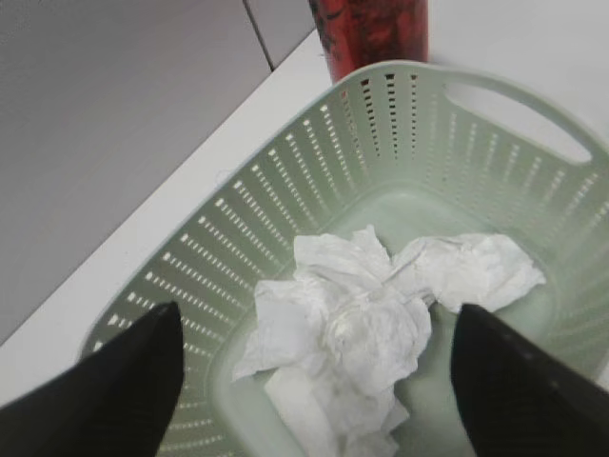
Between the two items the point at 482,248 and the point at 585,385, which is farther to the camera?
the point at 482,248

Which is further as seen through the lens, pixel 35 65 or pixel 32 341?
pixel 32 341

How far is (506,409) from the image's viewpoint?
0.090 m

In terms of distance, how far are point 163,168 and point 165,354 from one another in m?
0.415

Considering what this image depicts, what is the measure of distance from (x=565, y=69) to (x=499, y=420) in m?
0.383

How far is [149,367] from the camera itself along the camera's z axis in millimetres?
99

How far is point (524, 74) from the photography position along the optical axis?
39.9 centimetres

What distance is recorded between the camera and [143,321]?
10.6 cm

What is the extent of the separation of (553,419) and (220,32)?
0.459m

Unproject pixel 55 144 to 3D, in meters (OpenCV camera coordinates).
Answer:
(-0.212, -0.060, 0.397)

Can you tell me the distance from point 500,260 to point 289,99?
286 mm

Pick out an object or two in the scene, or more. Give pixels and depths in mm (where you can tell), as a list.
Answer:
- basket floor (381, 215): 375 mm
- wads (366, 327)

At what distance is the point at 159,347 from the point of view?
0.104 metres

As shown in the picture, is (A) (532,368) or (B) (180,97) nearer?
(A) (532,368)

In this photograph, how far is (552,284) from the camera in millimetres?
301

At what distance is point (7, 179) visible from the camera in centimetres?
38.1

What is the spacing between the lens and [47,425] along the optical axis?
0.224ft

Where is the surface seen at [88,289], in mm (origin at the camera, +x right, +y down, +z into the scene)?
(-206, 70, 443)
